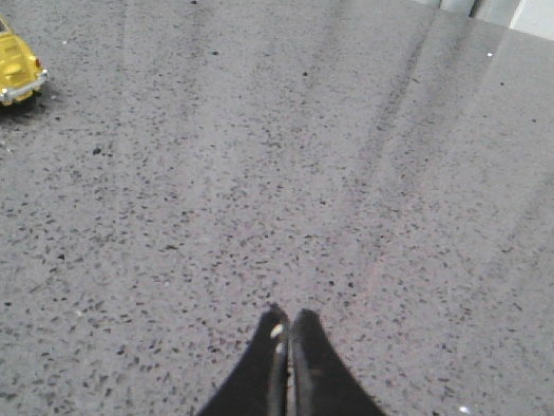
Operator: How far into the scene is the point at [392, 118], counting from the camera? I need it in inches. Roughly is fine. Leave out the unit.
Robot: 13
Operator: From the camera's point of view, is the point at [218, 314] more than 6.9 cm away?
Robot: yep
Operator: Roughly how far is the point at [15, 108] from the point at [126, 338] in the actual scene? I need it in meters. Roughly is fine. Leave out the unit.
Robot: 0.14
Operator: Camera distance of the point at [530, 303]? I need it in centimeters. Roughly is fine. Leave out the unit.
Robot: 21
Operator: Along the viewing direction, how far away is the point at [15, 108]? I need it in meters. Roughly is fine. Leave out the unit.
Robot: 0.24
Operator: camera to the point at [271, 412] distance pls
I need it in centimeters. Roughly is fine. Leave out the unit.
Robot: 7
